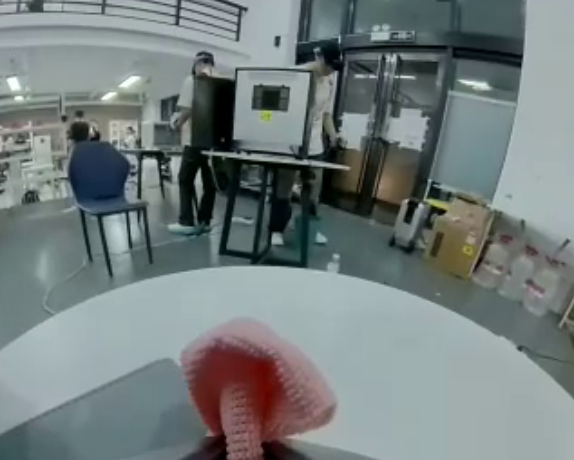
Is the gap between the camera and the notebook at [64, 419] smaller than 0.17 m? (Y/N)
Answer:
Y
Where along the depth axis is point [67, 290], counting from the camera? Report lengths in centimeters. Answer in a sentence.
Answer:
The camera sees point [67, 290] at a depth of 139 cm.
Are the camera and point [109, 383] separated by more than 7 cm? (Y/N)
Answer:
Y
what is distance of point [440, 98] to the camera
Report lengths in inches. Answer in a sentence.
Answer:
Point [440, 98] appears at a camera distance of 142 in.
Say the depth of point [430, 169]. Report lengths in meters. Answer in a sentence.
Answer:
Along the camera's viewing axis, point [430, 169] is 3.75 m out.
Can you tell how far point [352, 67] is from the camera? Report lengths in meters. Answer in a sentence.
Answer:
Looking through the camera, point [352, 67] is about 4.39 m away.
